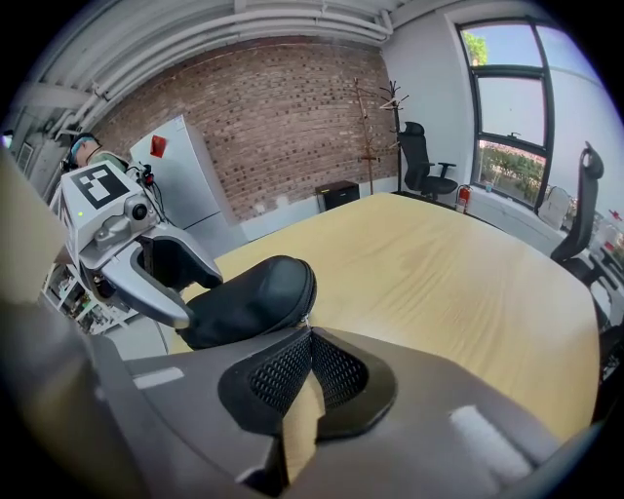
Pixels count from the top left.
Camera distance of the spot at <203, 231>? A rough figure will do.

The spot at <203, 231> sits about 111 centimetres away.

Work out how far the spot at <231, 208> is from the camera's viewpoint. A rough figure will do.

The spot at <231, 208> sits about 161 centimetres away.

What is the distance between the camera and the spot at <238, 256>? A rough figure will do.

Its depth is about 30 centimetres.

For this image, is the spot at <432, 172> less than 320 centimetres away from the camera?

Yes.

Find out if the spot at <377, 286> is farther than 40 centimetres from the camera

No.

